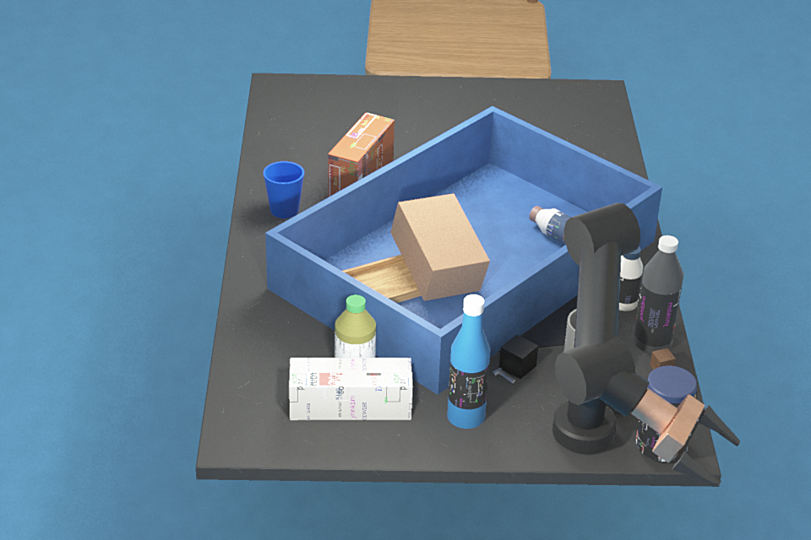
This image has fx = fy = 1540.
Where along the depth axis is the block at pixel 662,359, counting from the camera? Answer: 2.52 m, roughly.
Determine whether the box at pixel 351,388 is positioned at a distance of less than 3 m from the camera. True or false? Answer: true
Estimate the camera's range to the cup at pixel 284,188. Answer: Looks like 2.82 m.
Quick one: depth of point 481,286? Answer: Roughly 2.71 m.
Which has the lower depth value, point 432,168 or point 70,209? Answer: Point 432,168 sits closer.
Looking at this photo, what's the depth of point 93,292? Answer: Maybe 3.65 m.
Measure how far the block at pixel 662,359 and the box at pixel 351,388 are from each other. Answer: Roughly 0.53 m in a straight line.
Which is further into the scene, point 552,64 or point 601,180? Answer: Point 552,64 sits farther back.
